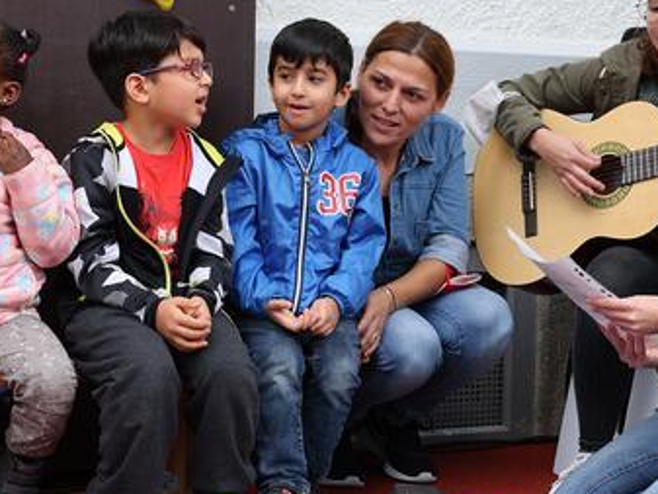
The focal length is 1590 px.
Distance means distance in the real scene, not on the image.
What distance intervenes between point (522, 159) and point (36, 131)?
103cm

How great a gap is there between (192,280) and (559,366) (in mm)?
1238

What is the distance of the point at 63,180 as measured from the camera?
9.33 feet

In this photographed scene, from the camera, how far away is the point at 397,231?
3.24 meters

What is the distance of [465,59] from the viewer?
3.74 metres

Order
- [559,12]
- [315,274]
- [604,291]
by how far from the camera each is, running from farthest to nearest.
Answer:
1. [559,12]
2. [315,274]
3. [604,291]

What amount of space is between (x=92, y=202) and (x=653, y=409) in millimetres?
1228

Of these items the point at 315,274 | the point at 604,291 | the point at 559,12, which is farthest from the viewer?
the point at 559,12

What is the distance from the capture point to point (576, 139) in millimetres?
3341

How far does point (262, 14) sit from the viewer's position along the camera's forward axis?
3550 millimetres

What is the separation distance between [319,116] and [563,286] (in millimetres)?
696

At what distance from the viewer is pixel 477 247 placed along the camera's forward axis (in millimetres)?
3480

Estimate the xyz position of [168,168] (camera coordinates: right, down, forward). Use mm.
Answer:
(-296, -145, 2963)

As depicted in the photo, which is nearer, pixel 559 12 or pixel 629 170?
pixel 629 170

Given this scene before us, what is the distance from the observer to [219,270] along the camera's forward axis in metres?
2.92

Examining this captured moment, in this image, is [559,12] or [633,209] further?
[559,12]

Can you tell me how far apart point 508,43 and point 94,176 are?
1335mm

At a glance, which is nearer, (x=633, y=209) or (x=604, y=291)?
(x=604, y=291)

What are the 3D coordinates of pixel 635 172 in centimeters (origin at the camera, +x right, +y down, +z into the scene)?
(62, -15, 319)

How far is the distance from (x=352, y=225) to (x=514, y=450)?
35.3 inches

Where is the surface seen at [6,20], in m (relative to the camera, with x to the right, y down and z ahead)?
(-0.62, -0.43, 3.06)

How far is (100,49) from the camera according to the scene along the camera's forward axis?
9.88 ft

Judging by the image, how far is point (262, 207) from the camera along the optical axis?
302 centimetres
